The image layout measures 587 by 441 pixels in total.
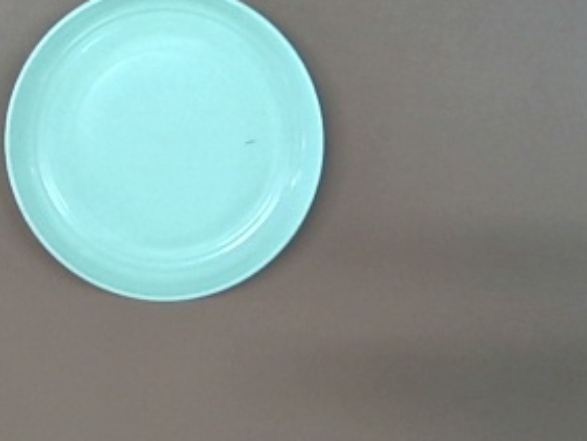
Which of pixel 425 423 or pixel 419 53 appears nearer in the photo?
pixel 419 53

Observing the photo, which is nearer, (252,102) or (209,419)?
(252,102)

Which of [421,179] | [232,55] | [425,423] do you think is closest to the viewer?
[232,55]

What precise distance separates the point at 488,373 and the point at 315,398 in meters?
0.12

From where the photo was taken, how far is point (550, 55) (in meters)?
0.54

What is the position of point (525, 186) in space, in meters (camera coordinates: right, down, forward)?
(0.147, -0.022, 0.552)

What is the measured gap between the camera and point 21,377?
1.783 feet

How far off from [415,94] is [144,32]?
176 millimetres

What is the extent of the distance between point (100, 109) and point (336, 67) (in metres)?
0.15

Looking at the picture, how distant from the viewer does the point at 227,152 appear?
522 millimetres

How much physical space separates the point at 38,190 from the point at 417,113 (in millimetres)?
248

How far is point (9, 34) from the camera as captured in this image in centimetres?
49.6

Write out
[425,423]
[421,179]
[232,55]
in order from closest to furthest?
[232,55] < [421,179] < [425,423]

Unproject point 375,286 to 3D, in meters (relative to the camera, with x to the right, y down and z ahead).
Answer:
(0.053, 0.044, 0.555)

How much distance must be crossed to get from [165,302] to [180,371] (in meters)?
0.05

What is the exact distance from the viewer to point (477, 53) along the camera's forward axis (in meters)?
0.53

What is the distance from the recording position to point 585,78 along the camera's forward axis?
54.2cm

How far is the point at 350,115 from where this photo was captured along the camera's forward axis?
1.741ft

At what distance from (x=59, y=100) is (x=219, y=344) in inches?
7.73

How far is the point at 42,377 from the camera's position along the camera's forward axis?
545mm

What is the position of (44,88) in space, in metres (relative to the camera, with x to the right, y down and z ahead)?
(-0.156, -0.083, 0.490)

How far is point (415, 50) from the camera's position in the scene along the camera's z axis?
52.7cm
